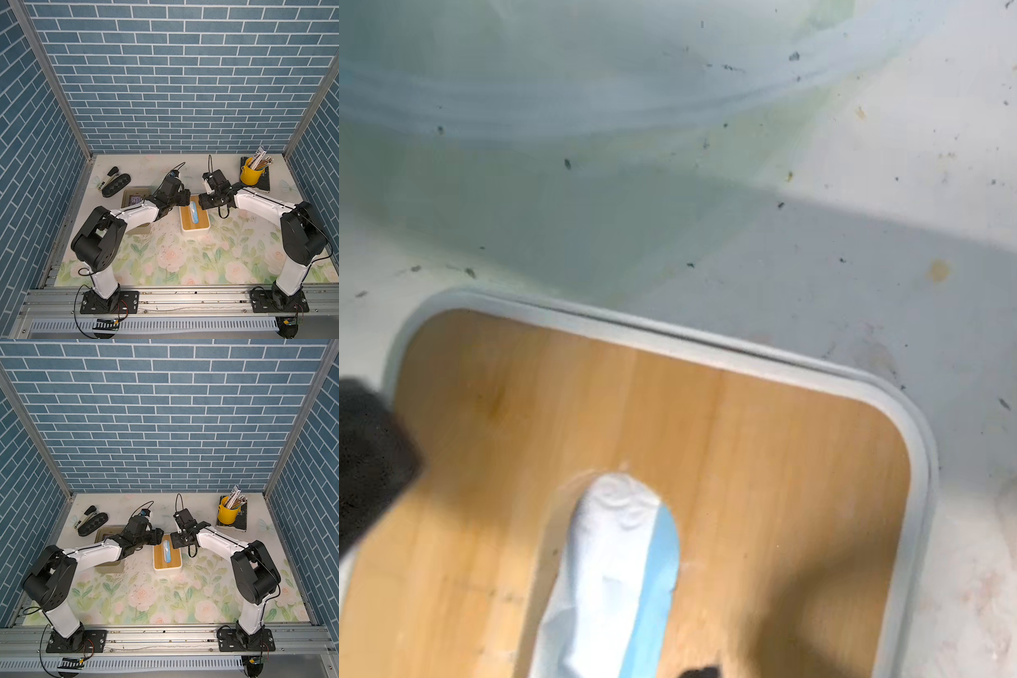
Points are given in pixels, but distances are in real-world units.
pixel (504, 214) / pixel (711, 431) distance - 11.5 centimeters
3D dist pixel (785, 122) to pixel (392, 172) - 14.6 centimeters
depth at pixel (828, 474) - 14.1 centimeters
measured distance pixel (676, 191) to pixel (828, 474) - 10.5 centimeters
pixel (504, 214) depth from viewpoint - 22.5 centimeters
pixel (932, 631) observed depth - 14.5 centimeters
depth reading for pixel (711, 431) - 15.4 centimeters
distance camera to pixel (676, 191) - 19.8 centimeters
